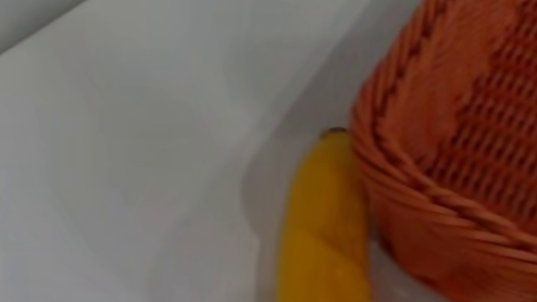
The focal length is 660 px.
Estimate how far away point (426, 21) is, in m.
0.27
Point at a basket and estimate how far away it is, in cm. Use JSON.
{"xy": [451, 160], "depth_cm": 32.5}
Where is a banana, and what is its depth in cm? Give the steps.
Pixel: (326, 278)
Endpoints: (277, 298), (368, 279)
Size in the image = √((368 − 277)² + (298 − 279)²) = 93 px
Actual size ≈ 3.9 cm
Distance = focal length × actual size ÷ size in the image = 660 × 3.9 ÷ 93 = 27.7 cm
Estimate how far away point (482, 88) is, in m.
0.34
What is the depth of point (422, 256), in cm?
26.3
